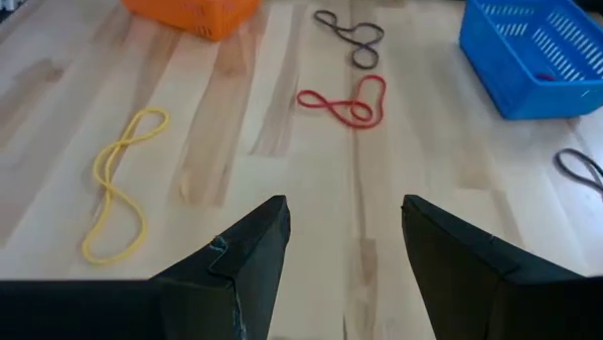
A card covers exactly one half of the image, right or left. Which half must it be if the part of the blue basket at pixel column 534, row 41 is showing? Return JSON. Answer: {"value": "left"}
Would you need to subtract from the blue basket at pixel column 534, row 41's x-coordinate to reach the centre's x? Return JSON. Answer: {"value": "yes"}
